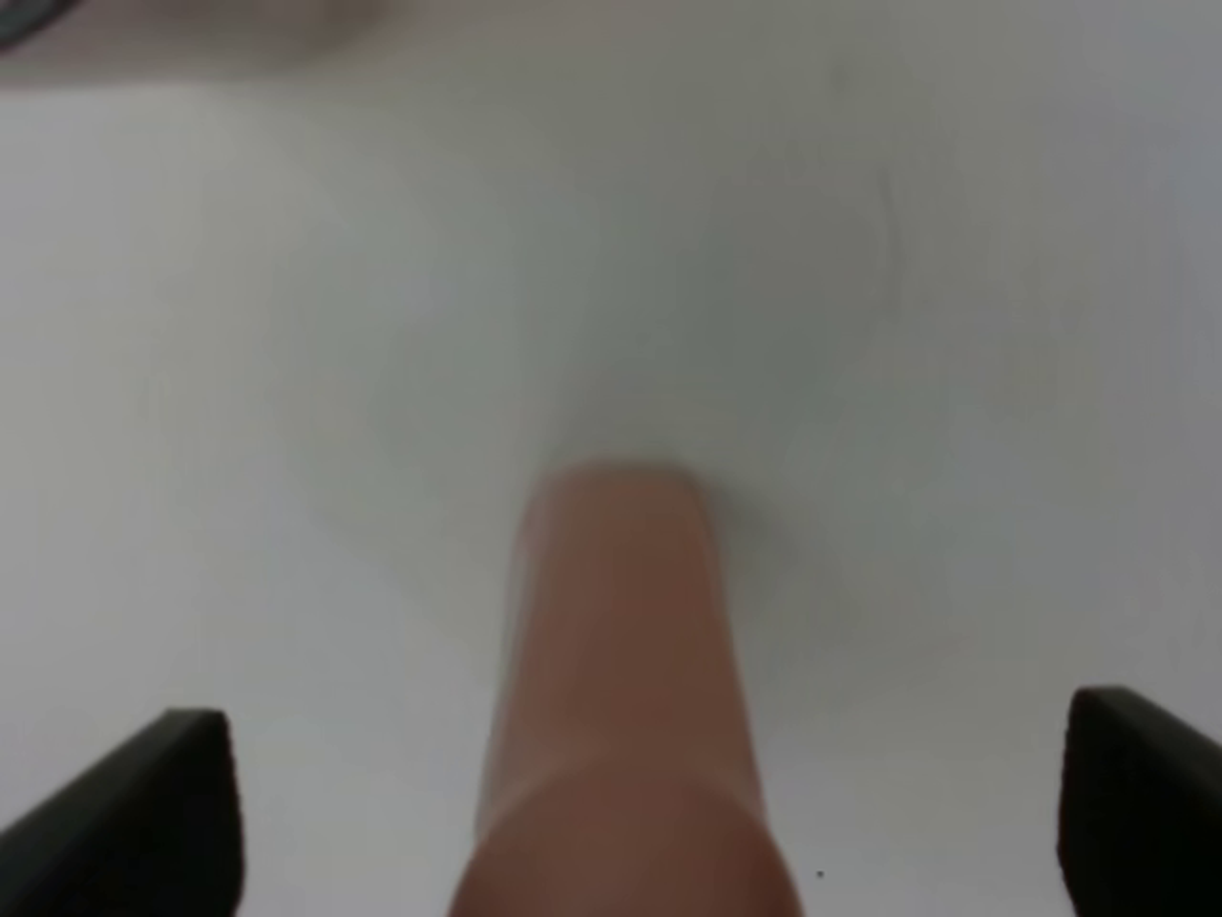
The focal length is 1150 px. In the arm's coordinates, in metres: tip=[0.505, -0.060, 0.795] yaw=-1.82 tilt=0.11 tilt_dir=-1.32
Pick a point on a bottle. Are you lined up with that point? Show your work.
Bottle: pixel (125, 46)
Going straight down, the gripper lands at: (603, 542)
Offset right in the image: about -0.061 m
Offset up in the image: about 0.070 m
Image right, in the arm's axes = (cos(yaw), sin(yaw)) = (cos(-1.82), sin(-1.82)) = (-0.247, -0.969)
Image up, in the arm's axes = (-sin(yaw), cos(yaw)) = (0.969, -0.247)
Move = offset right * image right + offset up * image up = -0.061 * (-0.247, -0.969) + 0.070 * (0.969, -0.247) = (0.083, 0.042) m
Goal = tip + move = (0.505, -0.060) + (0.083, 0.042) = (0.588, -0.018) m
Distance to move = sqrt(0.083^2 + 0.042^2) = 0.093 m
Lined up (within 0.02 m)? 0.093 >= 0.02, so no
